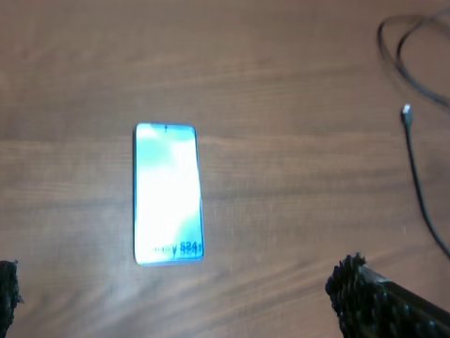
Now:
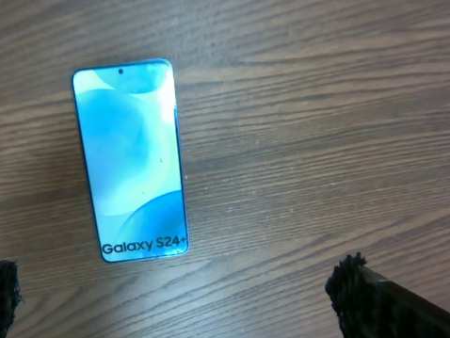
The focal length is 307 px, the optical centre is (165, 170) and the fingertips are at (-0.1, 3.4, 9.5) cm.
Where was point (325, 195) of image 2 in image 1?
[296, 229]
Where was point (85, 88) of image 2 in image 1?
[142, 133]
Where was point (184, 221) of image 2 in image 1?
[200, 232]
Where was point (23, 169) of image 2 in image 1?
[87, 180]
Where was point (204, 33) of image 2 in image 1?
[213, 118]
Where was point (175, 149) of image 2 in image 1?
[197, 180]
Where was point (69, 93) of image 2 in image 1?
[129, 136]
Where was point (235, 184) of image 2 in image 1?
[235, 211]
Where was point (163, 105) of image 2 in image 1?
[189, 152]
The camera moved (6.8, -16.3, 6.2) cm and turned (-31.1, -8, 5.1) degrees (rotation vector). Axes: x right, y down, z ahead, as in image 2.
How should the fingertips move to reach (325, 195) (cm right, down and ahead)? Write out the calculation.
Match in image 1: (296, 229)
Lens distortion: small
With the camera's turn undone = (296, 229) rotated by (31.1, 8, -5.1) degrees = (358, 38)
Parallax in y = 38 − 195 = -157 px
Pixels from centre = 38 − 170 = -132 px
Depth = (focal length × move down − pixels from centre × move ahead) ÷ parallax = (307 × (-16.3) − (-132) × 6.2) ÷ (-157) = (-5004.1 − (-818.4)) ÷ (-157) = -4185.7 ÷ (-157) = 26.7 cm
Right of the camera = (x − centre x) × depth ÷ focal length = (325 − 165) × 26.7 ÷ 307 = 13.9 cm
Down from the camera = (y − centre y) × depth ÷ focal length = (195 − 170) × 26.7 ÷ 307 = 2.2 cm
Offset = (right, down, depth) − fingertips = (13.9, 2.2, 26.7) − (-0.1, 3.4, 9.5) = (14.0, -1.2, 17.2) cm
Between the fingers? no
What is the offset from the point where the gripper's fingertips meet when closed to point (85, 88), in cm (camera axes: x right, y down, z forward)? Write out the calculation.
Match in image 1: (142, 133)
Lens distortion: small
With the camera's turn undone = (142, 133) rotated by (31.1, 8, -5.1) degrees = (173, -68)
Parallax in y = -68 − 88 = -156 px
Pixels from centre = -68 − 170 = -238 px
Depth = (focal length × move down − pixels from centre × move ahead) ÷ parallax = (307 × (-16.3) − (-238) × 6.2) ÷ (-156) = (-5004.1 − (-1475.6)) ÷ (-156) = -3528.5 ÷ (-156) = 22.6 cm
Right of the camera = (x − centre x) × depth ÷ focal length = (85 − 165) × 22.6 ÷ 307 = -5.9 cm
Down from the camera = (y − centre y) × depth ÷ focal length = (88 − 170) × 22.6 ÷ 307 = -6.0 cm
Offset = (right, down, depth) − fingertips = (-5.9, -6.0, 22.6) − (-0.1, 3.4, 9.5) = (-5.8, -9.4, 13.1) cm
Between the fingers? no
